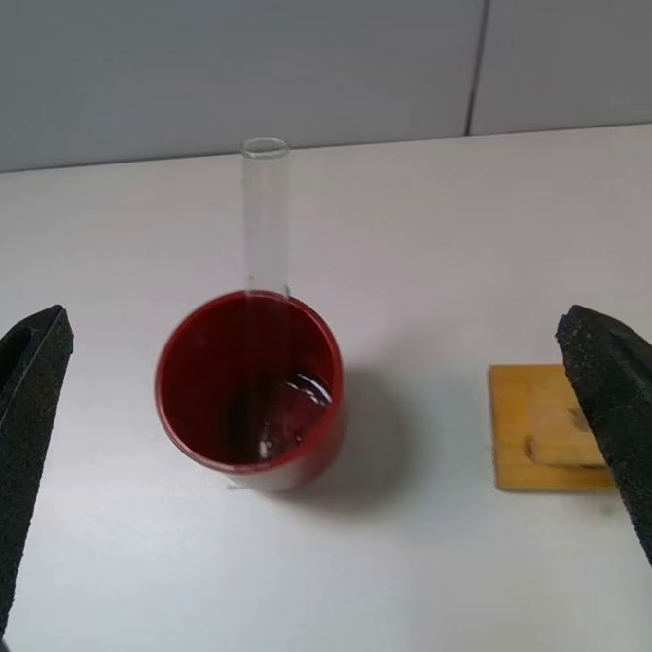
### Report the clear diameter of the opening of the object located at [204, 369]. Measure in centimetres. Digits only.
7.7

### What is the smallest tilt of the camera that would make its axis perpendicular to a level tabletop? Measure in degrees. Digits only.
24

